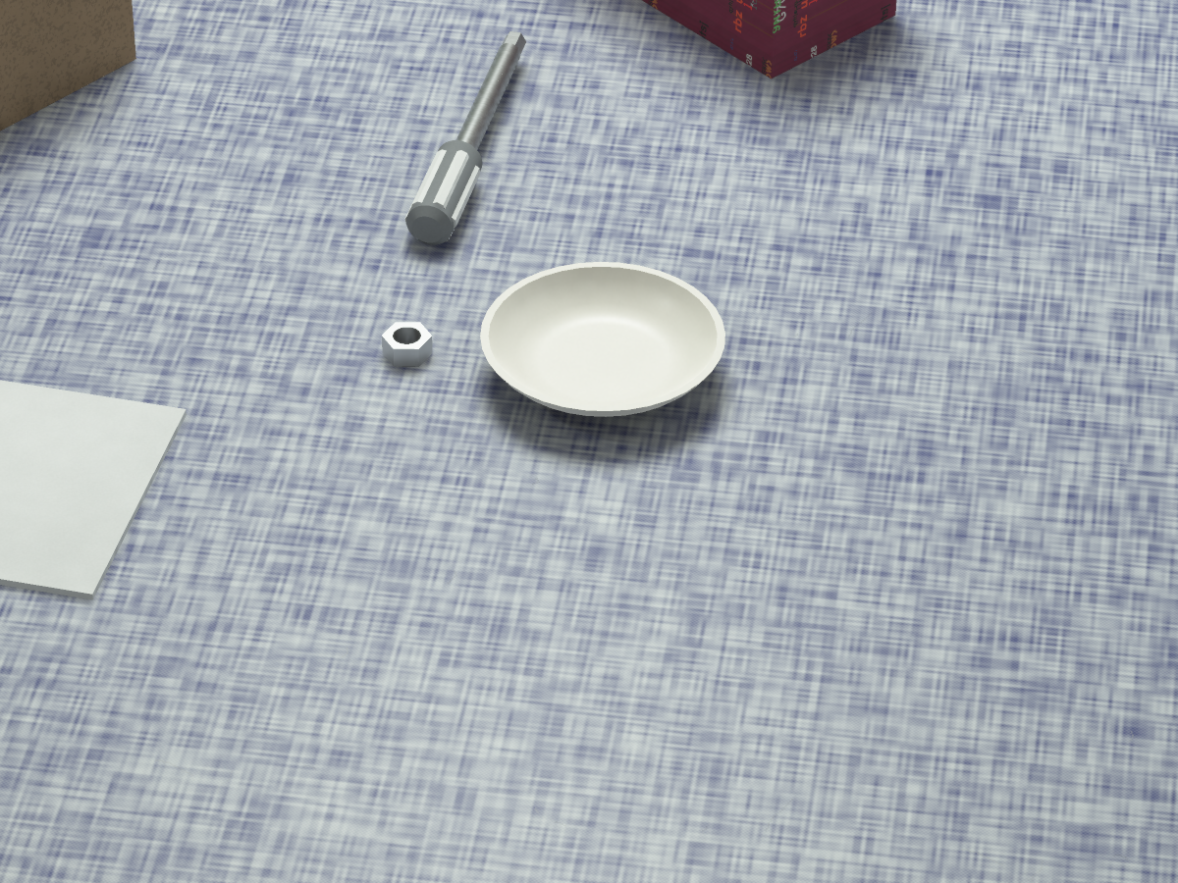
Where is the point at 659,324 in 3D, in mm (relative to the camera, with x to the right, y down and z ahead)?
(26, -43, 1523)

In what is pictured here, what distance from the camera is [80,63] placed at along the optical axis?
5.388ft

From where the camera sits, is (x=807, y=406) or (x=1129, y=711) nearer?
(x=1129, y=711)

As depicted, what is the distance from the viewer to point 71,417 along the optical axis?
1.482 m

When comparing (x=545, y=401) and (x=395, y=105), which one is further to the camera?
(x=395, y=105)

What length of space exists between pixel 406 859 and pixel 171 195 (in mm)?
377

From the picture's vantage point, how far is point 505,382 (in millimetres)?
1504

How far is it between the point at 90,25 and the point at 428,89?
0.137 meters

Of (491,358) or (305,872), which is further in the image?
(491,358)

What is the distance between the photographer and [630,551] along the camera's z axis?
1431 mm

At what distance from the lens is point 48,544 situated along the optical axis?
4.684ft

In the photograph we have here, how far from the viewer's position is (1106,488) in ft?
4.788

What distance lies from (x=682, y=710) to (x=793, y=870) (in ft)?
0.269

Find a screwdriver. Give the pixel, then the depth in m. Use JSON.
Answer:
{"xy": [461, 155], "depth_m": 1.583}

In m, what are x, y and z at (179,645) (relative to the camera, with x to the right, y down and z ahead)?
(-0.139, 0.069, 1.391)

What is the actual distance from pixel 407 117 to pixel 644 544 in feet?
0.907

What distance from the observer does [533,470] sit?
1465mm

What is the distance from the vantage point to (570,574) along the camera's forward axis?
4.663 ft

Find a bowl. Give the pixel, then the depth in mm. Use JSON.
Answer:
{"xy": [603, 337], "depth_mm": 1519}
